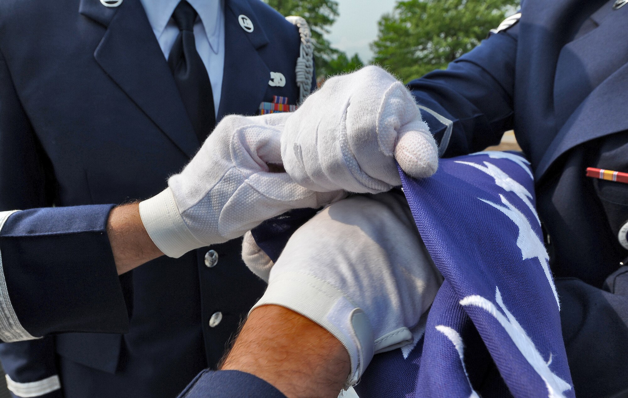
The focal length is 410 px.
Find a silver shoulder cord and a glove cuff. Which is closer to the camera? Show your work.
Silver shoulder cord: at (304, 57), depth ≈ 72.7 cm
Glove cuff: at (324, 315), depth ≈ 28.9 cm
Comparison: 28.9 < 72.7
Closer: glove cuff
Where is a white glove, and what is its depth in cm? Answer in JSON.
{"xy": [226, 188], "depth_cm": 38.6}
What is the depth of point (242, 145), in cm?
38.8
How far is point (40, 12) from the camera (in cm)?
51.3
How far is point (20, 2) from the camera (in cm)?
50.9
